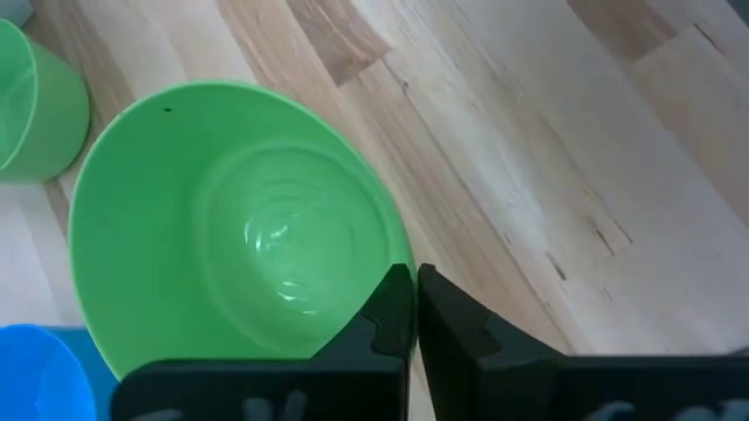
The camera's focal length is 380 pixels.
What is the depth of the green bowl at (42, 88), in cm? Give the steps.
True span ≈ 8.7 cm
Edge pixels: (44, 50), (44, 179)
Span in pixels = 179 - 50 = 129 px
Distance = focal length * true span / span in pixels = 380 * 8.7 / 129 = 25.6 cm
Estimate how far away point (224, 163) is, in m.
0.163
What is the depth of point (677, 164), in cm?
18.3
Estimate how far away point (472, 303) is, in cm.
8.0
